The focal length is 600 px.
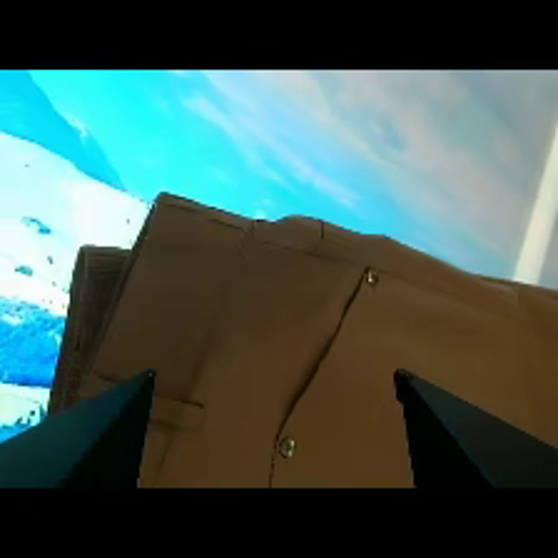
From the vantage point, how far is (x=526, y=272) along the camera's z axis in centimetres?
40.2

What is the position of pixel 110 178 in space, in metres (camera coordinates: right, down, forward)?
(-0.073, -0.054, 0.292)

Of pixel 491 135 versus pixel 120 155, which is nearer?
pixel 120 155

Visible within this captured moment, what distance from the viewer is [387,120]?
37.0cm

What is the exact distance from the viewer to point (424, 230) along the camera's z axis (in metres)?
0.37

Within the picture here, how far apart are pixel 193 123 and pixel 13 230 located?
107 millimetres

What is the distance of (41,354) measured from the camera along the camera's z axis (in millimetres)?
268

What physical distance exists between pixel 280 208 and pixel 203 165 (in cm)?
4.8

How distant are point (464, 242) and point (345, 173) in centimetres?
9.5

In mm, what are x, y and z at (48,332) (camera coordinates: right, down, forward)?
(-96, 20, 270)

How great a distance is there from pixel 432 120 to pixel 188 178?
6.85 inches

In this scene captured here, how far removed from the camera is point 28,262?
0.888ft

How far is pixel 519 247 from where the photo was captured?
402 millimetres

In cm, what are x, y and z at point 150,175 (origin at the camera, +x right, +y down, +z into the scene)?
(-5.5, -5.7, 30.0)

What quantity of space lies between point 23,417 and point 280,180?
0.18 m

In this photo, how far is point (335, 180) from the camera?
347 millimetres

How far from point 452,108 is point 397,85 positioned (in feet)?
0.15

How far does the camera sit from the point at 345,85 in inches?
14.13

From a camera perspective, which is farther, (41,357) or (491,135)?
(491,135)

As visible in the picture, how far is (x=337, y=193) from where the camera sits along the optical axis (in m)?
0.35
